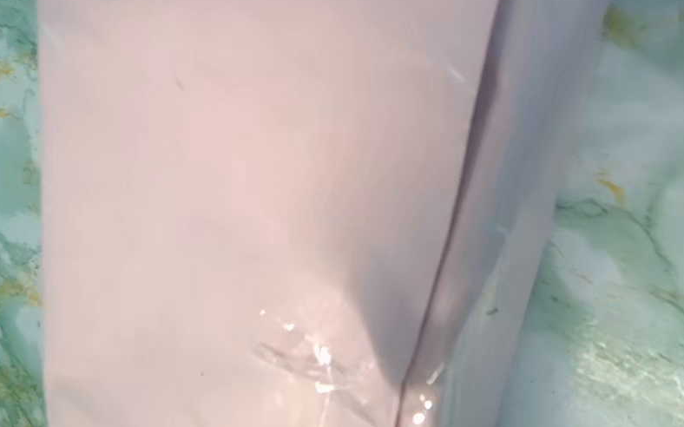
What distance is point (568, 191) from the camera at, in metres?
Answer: ~0.164 metres
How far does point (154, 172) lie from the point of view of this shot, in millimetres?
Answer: ~141 millimetres
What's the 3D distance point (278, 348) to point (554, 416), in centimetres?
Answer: ~10.3 centimetres
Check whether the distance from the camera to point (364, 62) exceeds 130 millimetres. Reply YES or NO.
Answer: NO
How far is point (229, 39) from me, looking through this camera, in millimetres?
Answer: ~115 millimetres
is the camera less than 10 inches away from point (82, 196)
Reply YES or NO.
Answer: YES
